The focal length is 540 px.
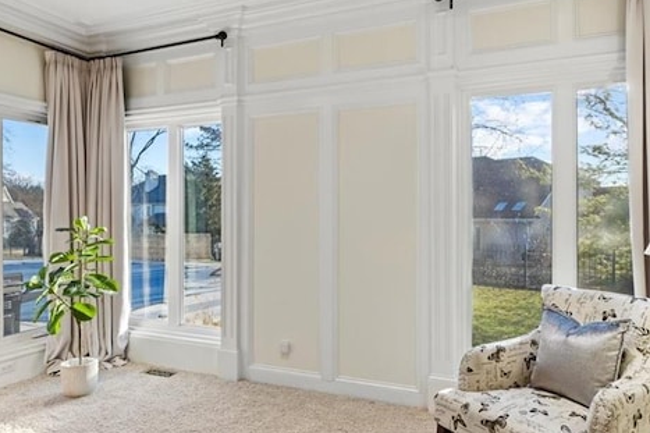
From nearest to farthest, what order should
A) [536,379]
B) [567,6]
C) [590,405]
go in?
[590,405] → [536,379] → [567,6]

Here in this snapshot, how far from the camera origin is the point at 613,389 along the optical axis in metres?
1.96

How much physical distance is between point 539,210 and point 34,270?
3841mm

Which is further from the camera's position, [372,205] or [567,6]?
[372,205]

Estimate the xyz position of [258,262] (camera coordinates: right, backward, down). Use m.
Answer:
(-0.49, -4.03, 0.34)

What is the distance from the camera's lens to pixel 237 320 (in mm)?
4081

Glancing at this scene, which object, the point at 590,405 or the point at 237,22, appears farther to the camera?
the point at 237,22

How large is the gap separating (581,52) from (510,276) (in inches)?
54.7

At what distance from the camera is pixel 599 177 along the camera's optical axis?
3.09 m

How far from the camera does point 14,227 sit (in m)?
4.29

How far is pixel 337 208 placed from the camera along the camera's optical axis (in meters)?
3.74

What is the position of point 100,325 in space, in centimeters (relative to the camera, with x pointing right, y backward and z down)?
(-184, -452, 89)

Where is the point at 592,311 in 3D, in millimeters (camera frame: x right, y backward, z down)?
(1253, -2469, 444)

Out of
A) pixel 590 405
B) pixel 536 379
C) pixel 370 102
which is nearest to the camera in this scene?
pixel 590 405

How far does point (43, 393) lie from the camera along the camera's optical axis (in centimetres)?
387

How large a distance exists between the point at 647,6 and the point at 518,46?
0.70 metres

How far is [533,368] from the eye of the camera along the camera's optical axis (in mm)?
2505

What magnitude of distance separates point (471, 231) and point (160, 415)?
2254 millimetres

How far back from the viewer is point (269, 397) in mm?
3669

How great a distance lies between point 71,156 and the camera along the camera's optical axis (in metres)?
4.47

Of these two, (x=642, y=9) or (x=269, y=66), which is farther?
(x=269, y=66)

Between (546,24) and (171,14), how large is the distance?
2740mm

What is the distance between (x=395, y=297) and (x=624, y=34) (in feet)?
6.76
